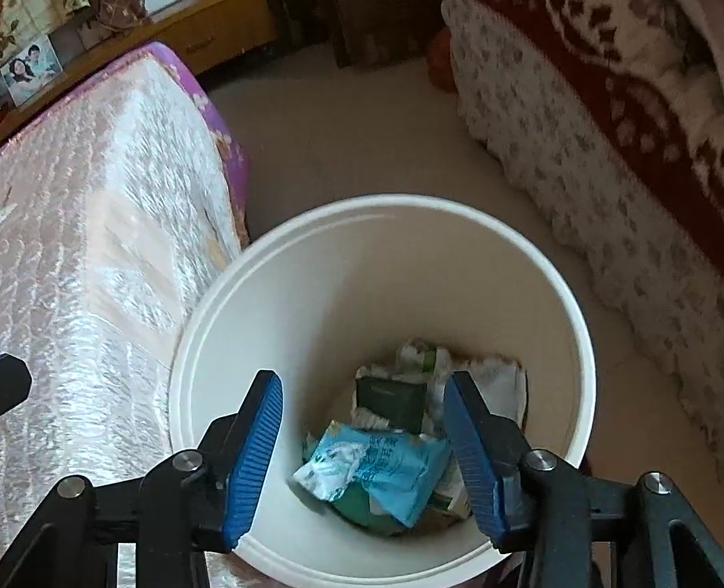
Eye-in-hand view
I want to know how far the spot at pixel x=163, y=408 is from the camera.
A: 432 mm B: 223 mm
B
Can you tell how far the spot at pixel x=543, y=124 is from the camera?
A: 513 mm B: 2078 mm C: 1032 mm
A
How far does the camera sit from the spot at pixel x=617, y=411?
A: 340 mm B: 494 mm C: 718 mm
B
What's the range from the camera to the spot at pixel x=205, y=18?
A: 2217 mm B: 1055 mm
B
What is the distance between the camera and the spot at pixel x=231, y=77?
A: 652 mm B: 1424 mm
B
